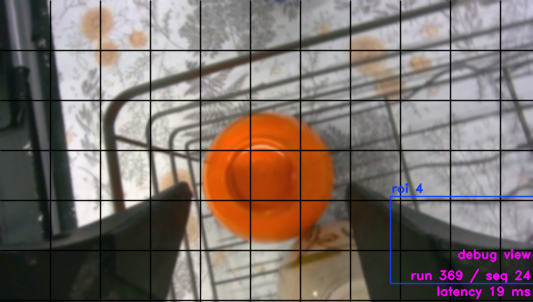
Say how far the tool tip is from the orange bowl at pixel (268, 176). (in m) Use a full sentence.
The distance separating the orange bowl at pixel (268, 176) from the fingertips is 0.045 m.
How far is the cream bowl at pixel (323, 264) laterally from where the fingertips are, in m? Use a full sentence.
Lining my fingers up with the cream bowl at pixel (323, 264) takes a sideways move of 0.038 m to the right.
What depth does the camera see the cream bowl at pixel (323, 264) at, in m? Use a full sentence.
The cream bowl at pixel (323, 264) sits 0.184 m from the camera.
